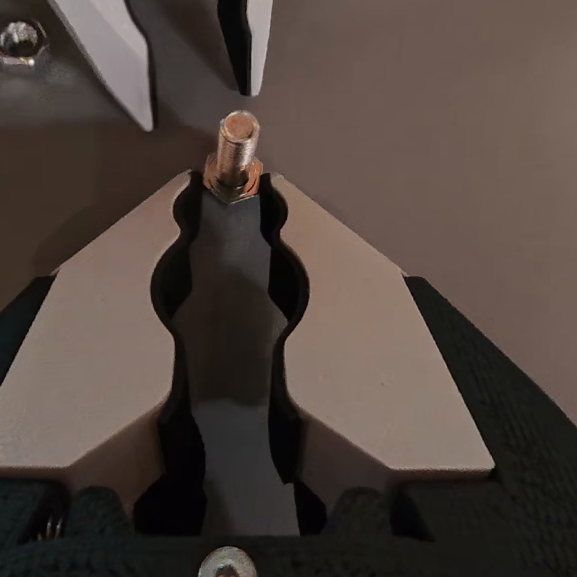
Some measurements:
Q1. Which is closer: the spot at (292,297), the spot at (565,476)?
A1. The spot at (565,476)

Q2. If I'm looking through this camera, how far away is the spot at (210,55)?
A2. 16.7 cm

Q3. depth from camera for the spot at (419,84)
A3. 18.5 cm

Q4. Relative to the camera, is the spot at (39,378) nearer than the spot at (50,135)? Return a boolean.
A4. True

Q5. Between the spot at (39,378) and the spot at (210,55), how far is it?
A5. 13.2 cm

